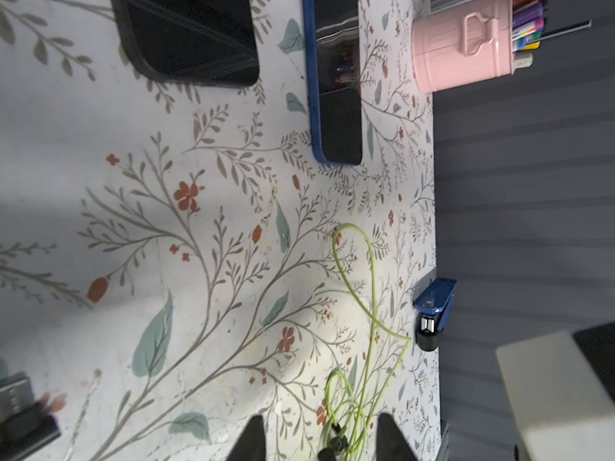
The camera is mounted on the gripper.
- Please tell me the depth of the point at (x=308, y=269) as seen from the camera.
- It's roughly 23.1 cm from the lens.
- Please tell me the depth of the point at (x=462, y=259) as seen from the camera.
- It's roughly 56.1 cm from the lens.
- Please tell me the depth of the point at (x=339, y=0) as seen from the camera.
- It's roughly 25.6 cm from the lens.
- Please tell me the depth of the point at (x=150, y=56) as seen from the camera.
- It's roughly 13.3 cm from the lens.
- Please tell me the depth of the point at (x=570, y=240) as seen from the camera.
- It's roughly 48.3 cm from the lens.
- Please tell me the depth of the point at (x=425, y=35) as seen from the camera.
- It's roughly 42.9 cm from the lens.
